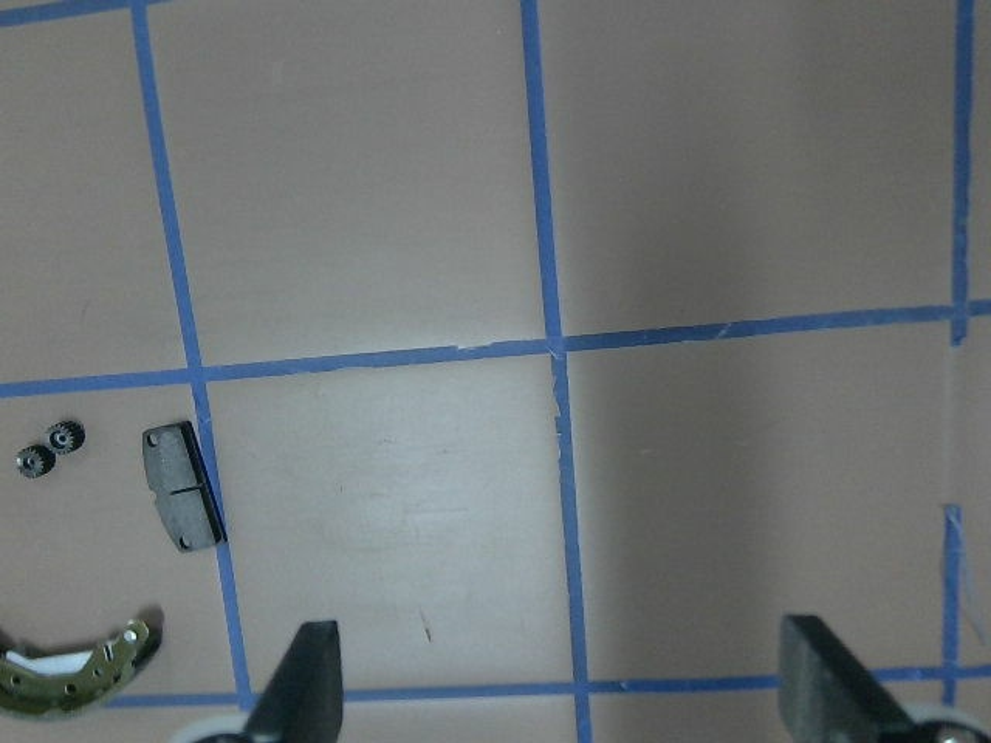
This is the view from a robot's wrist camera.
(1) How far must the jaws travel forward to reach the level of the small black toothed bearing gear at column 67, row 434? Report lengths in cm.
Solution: 31.9 cm ahead.
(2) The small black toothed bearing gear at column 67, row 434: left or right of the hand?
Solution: Left, no doubt.
